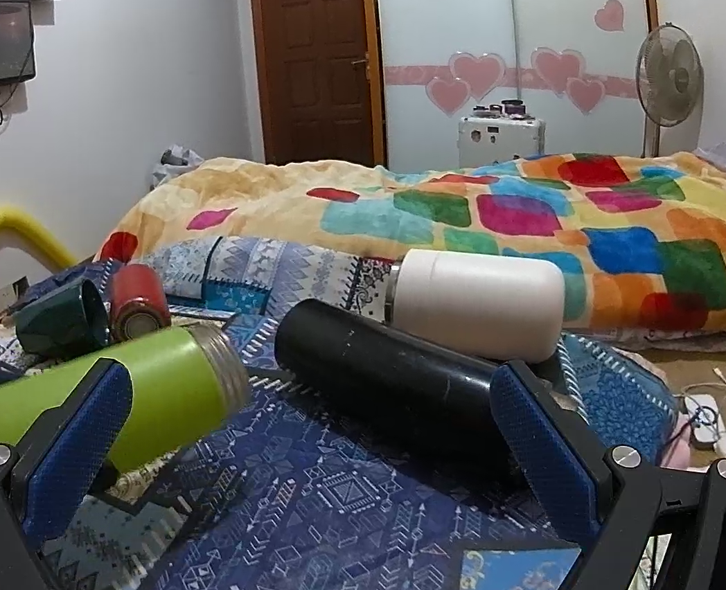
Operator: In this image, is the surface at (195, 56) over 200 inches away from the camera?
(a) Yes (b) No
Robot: b
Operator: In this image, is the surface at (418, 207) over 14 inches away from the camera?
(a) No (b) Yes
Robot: b
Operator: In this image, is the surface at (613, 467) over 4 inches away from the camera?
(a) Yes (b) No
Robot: b
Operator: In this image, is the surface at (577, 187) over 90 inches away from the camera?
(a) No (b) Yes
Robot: a
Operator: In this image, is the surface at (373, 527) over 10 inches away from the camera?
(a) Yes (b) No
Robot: b
